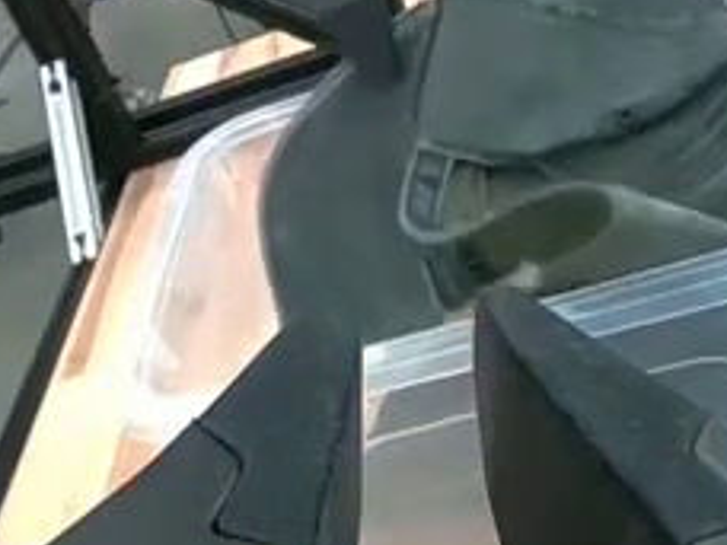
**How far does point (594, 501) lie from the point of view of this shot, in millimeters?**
The camera is 76 mm from point (594, 501).

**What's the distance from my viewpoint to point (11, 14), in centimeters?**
Roughly 73.7 cm from the viewpoint.

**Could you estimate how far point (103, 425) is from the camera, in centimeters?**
I'd estimate 57.1 cm.

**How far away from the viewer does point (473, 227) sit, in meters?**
I'd estimate 0.304 m.

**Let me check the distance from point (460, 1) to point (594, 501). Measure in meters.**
Roughly 0.247 m in a straight line.

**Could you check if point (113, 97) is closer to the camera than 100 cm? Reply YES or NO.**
YES

